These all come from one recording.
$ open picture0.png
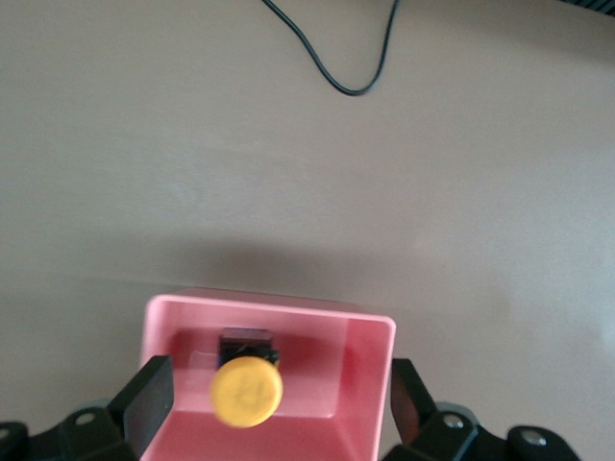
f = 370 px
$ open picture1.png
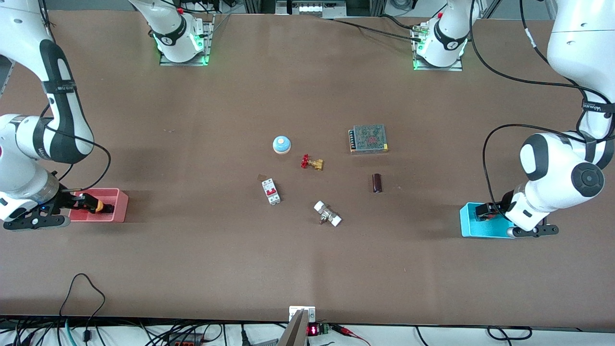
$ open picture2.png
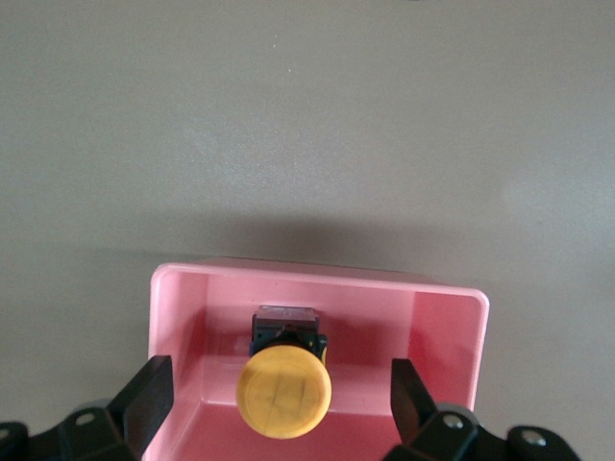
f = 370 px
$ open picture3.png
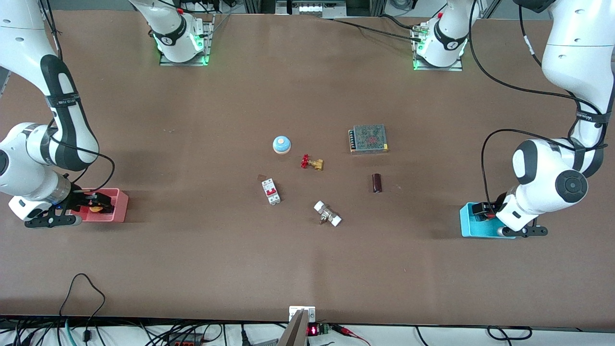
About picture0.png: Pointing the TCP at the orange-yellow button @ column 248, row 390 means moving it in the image down.
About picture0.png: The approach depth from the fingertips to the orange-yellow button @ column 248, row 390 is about 3.4 centimeters.
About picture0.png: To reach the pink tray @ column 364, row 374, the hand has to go right.
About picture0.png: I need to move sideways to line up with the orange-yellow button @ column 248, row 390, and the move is 2.2 centimeters to the left.
